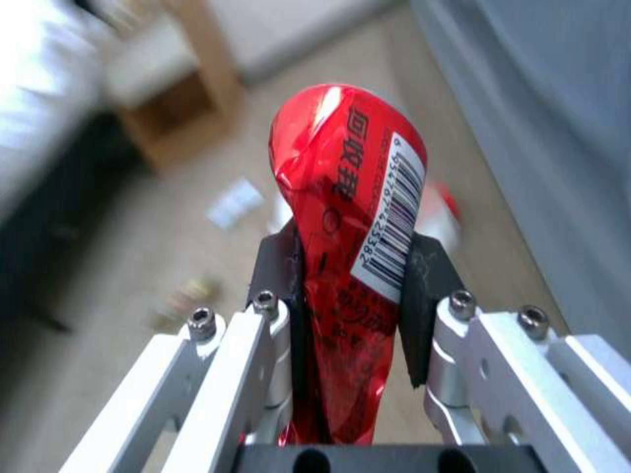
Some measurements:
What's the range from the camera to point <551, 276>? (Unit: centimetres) roughly 43.5 cm
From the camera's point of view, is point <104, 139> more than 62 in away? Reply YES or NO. NO
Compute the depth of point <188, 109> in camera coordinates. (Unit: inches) roughly 62.4 in
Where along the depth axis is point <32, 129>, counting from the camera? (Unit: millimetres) roughly 952 mm
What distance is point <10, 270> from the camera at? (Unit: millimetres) roughly 868 mm
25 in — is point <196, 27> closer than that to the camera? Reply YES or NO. NO
